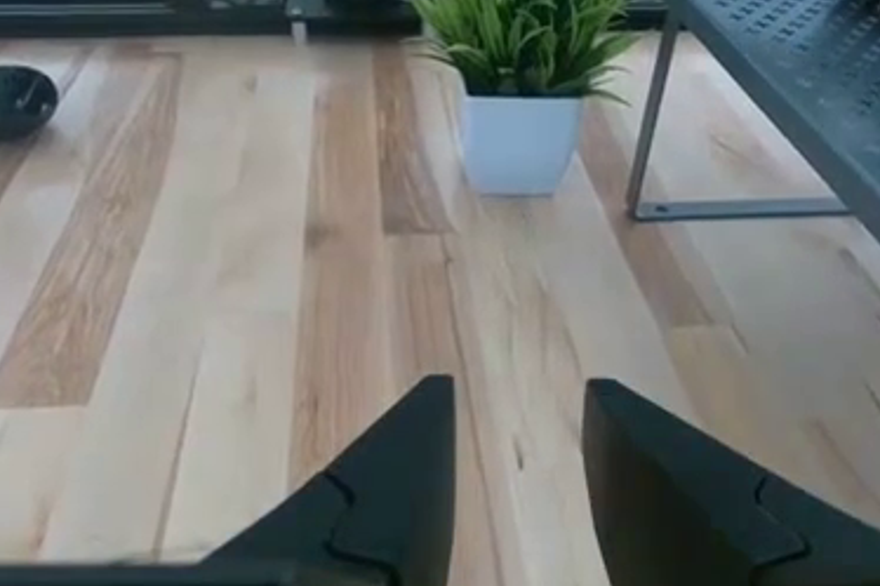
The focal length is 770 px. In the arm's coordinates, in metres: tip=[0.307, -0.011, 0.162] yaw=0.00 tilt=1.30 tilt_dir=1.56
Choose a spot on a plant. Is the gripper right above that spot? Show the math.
Plant: pixel (523, 12)
Going straight down, the gripper lands: below the image
Offset right in the image ≈ 0.030 m
Offset up in the image ≈ 0.314 m
Image right, in the arm's axes = (cos(yaw), sin(yaw)) = (cos(0.00), sin(0.00)) = (1.000, 0.000)
Image up, in the arm's axes = (-sin(yaw), cos(yaw)) = (0.000, 1.000)
Move = offset right · image right + offset up · image up = 0.030 · (1.000, 0.000) + 0.314 · (0.000, 1.000) = (0.030, 0.314) m
New position = tip + move = (0.307, -0.011) + (0.030, 0.314) = (0.337, 0.303) m
Length of the move = √(0.030² + 0.314²) = 0.315 m
Lined up (within 0.02 m)? 0.315 ≥ 0.02, so no
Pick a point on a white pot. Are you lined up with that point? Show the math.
White pot: pixel (518, 128)
Going straight down, the gripper lands: below the image
Offset right in the image ≈ 0.034 m
Offset up in the image ≈ 0.320 m
Image right, in the arm's axes = (cos(yaw), sin(yaw)) = (cos(0.00), sin(0.00)) = (1.000, 0.000)
Image up, in the arm's axes = (-sin(yaw), cos(yaw)) = (0.000, 1.000)
Move = offset right · image right + offset up · image up = 0.034 · (1.000, 0.000) + 0.320 · (0.000, 1.000) = (0.034, 0.320) m
New position = tip + move = (0.307, -0.011) + (0.034, 0.320) = (0.341, 0.309) m
Length of the move = √(0.034² + 0.320²) = 0.322 m
Lined up (within 0.02 m)? 0.322 ≥ 0.02, so no
